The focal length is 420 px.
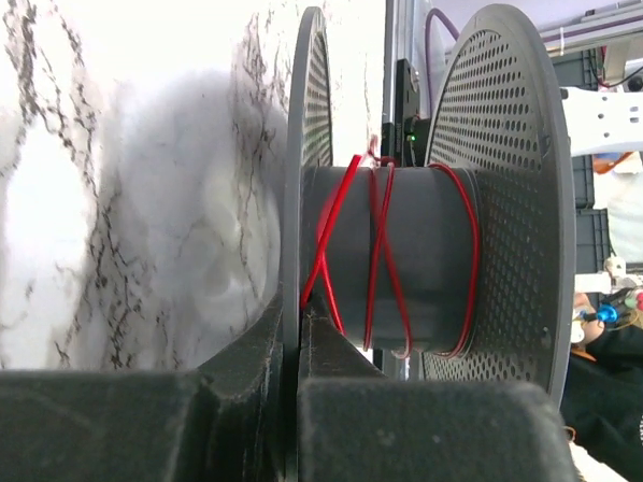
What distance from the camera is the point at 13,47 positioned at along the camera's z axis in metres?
0.116

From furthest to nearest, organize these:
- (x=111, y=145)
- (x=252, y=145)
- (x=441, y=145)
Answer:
(x=252, y=145) → (x=441, y=145) → (x=111, y=145)

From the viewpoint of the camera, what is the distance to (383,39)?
438 millimetres

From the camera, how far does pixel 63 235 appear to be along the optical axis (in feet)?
0.414

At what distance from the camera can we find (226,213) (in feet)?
0.645

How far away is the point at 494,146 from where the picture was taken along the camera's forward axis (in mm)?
138

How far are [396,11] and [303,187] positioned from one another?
464mm

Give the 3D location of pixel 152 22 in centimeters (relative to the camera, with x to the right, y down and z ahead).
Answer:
(-6.5, -8.4, 16.2)

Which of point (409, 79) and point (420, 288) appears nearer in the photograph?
point (420, 288)

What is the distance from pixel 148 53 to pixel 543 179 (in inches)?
5.66

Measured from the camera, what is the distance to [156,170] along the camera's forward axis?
0.160 metres

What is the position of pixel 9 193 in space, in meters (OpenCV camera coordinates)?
(-0.085, -0.013, 0.113)

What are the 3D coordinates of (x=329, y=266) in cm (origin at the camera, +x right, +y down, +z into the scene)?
(0.3, 0.9, 15.2)

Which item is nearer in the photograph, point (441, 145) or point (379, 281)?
point (379, 281)

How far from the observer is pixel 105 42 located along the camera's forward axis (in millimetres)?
143

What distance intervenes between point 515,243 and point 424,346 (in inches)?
2.52

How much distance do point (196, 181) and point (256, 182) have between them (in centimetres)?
4.5

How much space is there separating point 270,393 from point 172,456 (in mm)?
47

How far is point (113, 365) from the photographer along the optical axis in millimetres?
139

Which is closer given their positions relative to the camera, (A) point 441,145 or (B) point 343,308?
(B) point 343,308

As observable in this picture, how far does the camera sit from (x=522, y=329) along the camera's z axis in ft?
0.379

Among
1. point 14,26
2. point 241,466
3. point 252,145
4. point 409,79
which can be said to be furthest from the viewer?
point 409,79

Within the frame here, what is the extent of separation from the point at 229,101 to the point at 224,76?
1.1 cm
